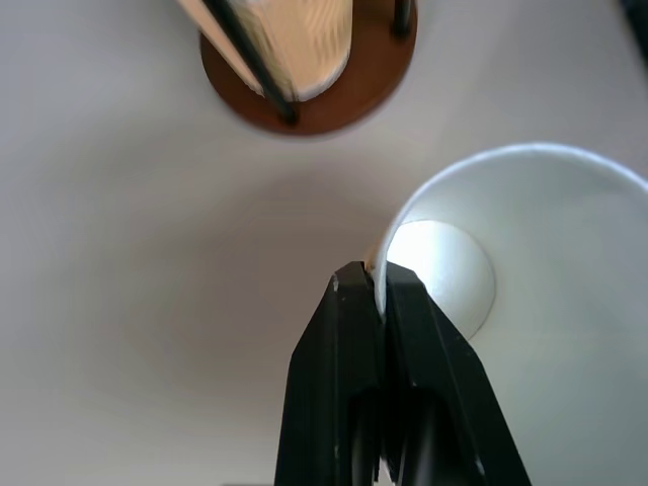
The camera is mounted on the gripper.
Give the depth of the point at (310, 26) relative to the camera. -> 139 mm
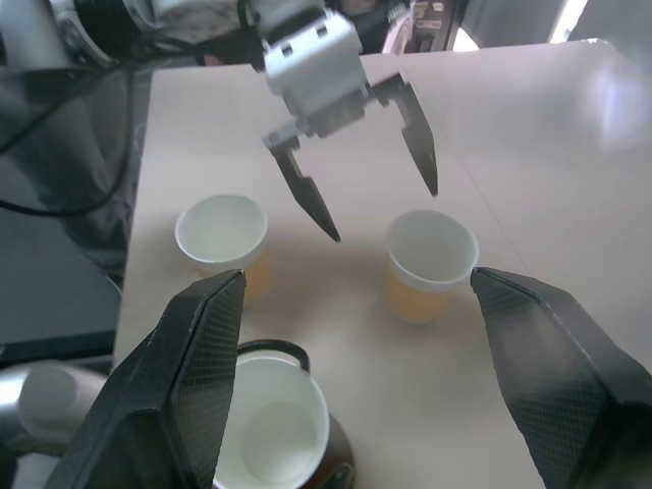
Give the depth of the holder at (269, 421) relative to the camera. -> 306 mm
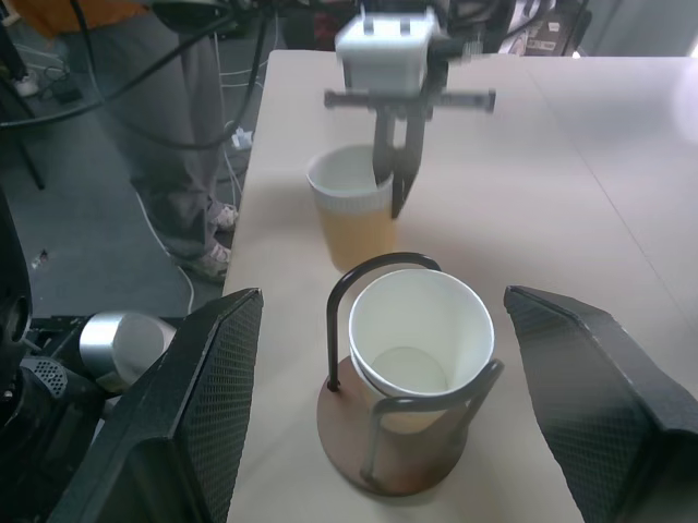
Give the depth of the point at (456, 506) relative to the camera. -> 258 mm
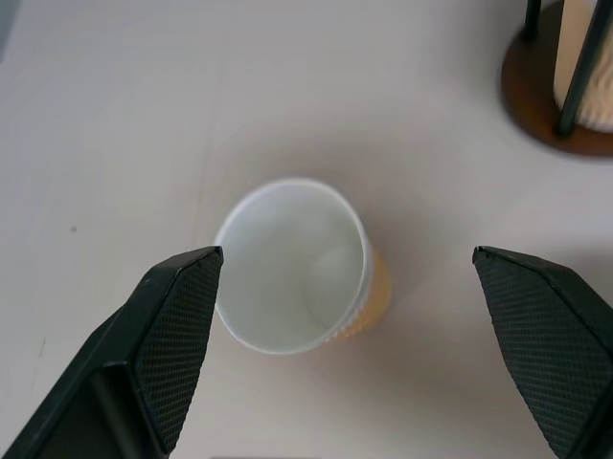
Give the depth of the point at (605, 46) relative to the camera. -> 141 mm
